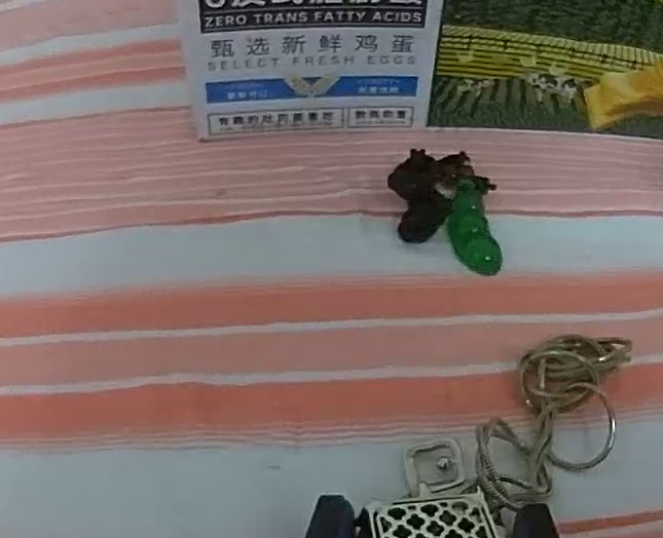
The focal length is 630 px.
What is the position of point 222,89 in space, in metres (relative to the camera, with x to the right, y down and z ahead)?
(-0.041, -0.066, 0.224)

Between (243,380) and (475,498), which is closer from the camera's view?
(475,498)

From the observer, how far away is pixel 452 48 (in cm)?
21.6

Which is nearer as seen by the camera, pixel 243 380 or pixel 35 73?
pixel 243 380

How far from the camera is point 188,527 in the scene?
12.4 centimetres

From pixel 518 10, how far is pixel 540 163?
0.192 ft

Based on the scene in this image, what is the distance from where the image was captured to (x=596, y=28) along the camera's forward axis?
20.9 centimetres

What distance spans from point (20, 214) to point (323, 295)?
118 mm

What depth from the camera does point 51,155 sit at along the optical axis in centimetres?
23.5

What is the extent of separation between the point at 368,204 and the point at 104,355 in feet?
0.31

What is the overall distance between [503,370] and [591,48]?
0.449 feet

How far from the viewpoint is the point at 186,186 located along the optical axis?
8.45 inches

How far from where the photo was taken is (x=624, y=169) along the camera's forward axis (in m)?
0.23

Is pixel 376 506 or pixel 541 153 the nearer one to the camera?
pixel 376 506

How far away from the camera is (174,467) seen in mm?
135

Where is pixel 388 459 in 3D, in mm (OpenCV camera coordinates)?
(12, 42, 136)

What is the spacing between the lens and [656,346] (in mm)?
160

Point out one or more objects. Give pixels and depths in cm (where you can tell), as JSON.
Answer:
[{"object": "dark knotted cord", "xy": [419, 179]}, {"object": "ring", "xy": [559, 399]}, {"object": "pink-and-white striped bedcover", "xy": [23, 338], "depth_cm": 16.5}]
